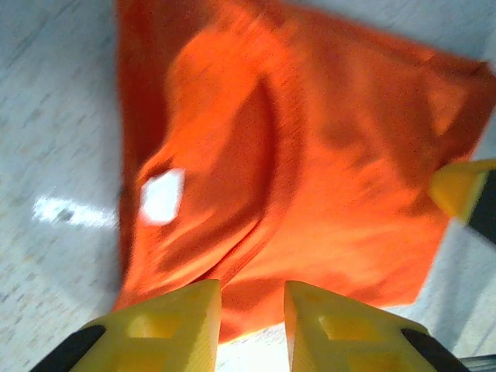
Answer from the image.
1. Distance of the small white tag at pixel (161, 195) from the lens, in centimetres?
approx. 13.9 cm
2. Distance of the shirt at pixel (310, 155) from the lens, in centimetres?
approx. 16.0 cm
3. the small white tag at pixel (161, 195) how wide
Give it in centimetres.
approx. 1.9 cm
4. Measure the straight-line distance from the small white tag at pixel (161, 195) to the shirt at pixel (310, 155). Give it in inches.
approx. 3.1 in
